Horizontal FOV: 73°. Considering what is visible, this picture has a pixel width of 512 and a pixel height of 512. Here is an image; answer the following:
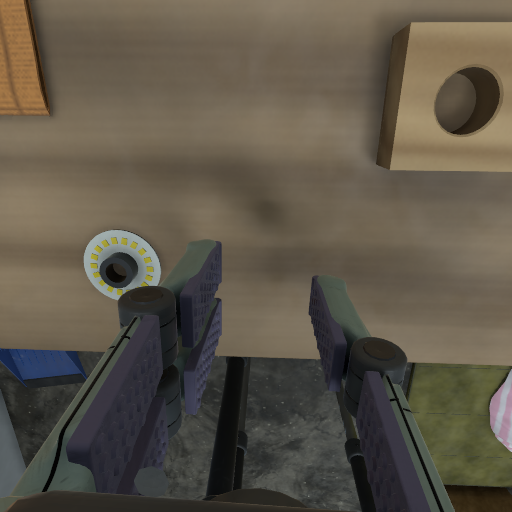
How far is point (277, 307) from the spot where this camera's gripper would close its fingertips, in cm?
9.2

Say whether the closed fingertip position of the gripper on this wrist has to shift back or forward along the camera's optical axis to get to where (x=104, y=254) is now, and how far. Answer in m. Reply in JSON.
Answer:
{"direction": "forward", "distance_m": 0.080}

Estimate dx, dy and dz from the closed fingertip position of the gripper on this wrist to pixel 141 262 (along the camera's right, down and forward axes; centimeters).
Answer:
(-7.4, -1.8, 8.1)

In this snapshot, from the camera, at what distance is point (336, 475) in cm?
139.4

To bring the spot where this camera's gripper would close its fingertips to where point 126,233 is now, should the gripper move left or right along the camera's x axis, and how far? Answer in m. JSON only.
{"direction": "left", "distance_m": 0.081}

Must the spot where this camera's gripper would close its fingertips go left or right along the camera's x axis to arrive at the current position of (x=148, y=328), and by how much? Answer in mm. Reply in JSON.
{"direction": "left", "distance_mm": 28}

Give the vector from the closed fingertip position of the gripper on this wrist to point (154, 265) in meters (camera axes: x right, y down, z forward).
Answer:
(-0.066, -0.016, 0.081)

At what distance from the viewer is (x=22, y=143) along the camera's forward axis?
0.628 ft

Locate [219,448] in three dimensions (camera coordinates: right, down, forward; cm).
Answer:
(-5.2, 27.6, 49.4)

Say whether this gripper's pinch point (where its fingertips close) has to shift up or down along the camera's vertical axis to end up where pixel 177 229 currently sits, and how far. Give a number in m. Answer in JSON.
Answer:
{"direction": "up", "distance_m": 0.038}

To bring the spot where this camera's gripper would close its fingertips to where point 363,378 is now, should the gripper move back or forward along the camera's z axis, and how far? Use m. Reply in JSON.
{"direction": "back", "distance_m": 0.039}

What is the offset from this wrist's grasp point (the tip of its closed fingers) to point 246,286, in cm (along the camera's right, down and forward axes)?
(-0.9, -0.3, 8.6)

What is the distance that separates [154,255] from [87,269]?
4.5cm

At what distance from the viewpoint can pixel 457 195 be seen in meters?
0.19

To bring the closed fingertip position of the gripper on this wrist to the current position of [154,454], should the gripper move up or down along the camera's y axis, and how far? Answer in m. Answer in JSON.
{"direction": "down", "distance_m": 0.027}

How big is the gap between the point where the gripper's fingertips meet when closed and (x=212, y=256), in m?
0.03

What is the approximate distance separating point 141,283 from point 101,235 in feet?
0.12

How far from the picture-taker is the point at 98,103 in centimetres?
18.2

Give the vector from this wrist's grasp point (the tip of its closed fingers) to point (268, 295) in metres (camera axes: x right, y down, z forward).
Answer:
(0.005, 0.003, 0.088)

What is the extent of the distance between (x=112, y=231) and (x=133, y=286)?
3.7 centimetres
